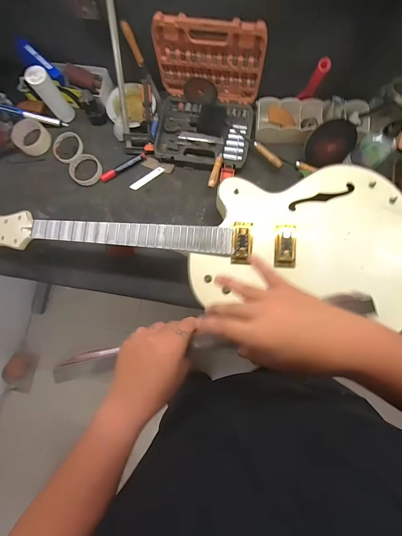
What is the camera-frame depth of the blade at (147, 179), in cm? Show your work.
Edges: (131, 189), (163, 167)
Real size parallel to the image plane ≈ 10.7 cm
Size in pixels = √((163 − 131)² + (189 − 167)²) = 39 px
Focal length ≈ 260 px
Distance from the camera = focal length × real size ÷ size in pixels = 260 × 10.7 ÷ 39 = 71.3 cm
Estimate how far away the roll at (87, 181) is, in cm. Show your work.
Edges: (68, 170), (102, 170)
Real size parallel to the image plane ≈ 9.4 cm
Size in pixels = 102 − 68 = 34 px
Distance from the camera = focal length × real size ÷ size in pixels = 260 × 9.4 ÷ 34 = 71.9 cm
